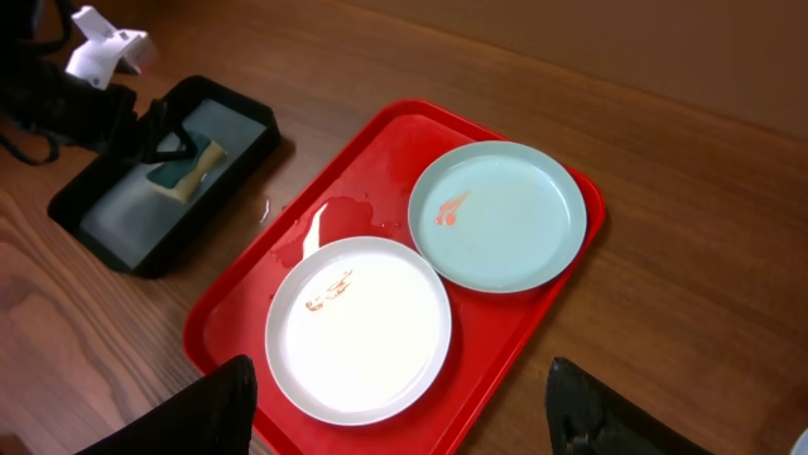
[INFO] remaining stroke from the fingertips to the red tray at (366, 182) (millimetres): 404
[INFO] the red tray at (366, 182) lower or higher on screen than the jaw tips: higher
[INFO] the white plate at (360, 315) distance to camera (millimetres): 417
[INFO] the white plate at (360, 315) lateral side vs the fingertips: left
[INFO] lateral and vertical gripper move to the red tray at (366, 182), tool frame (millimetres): left 44 / down 88
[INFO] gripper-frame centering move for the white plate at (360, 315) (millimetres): left 42 / down 185
